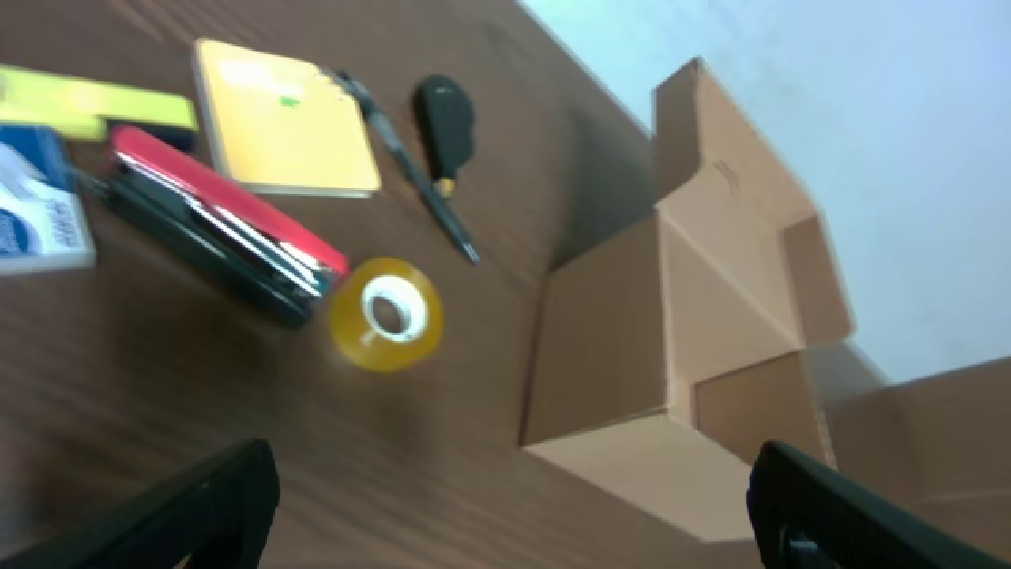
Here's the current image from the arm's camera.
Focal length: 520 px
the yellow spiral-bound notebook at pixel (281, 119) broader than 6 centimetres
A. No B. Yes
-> B
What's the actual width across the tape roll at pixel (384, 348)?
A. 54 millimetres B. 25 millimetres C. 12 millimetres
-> A
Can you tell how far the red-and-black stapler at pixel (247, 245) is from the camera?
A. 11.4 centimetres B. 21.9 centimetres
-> B
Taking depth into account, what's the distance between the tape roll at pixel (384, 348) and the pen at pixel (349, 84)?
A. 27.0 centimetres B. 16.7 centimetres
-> B
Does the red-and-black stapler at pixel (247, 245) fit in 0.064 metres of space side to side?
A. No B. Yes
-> B
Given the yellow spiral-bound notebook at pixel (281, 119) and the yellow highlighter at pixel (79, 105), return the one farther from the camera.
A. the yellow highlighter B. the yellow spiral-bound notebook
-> B
